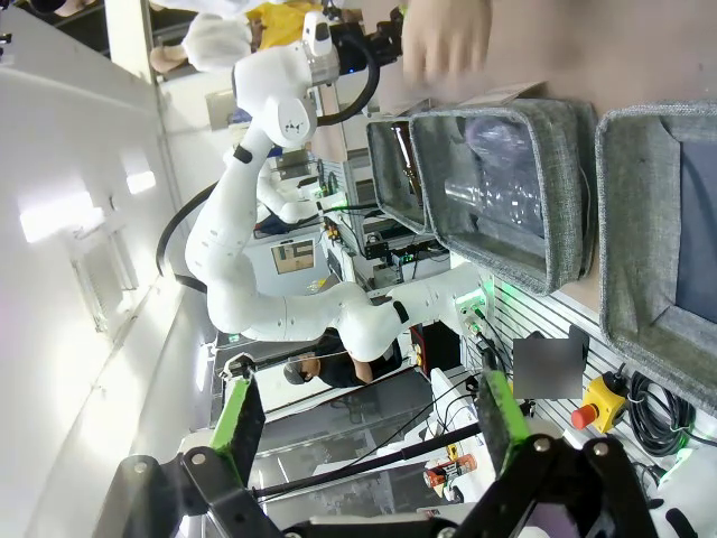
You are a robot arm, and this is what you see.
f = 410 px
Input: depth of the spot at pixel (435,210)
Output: Its depth is about 66.3cm.
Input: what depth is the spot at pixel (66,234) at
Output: It's about 224.4cm away.
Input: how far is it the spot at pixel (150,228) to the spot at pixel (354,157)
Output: It comes to 266.7cm.
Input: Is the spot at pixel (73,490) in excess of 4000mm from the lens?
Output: No.
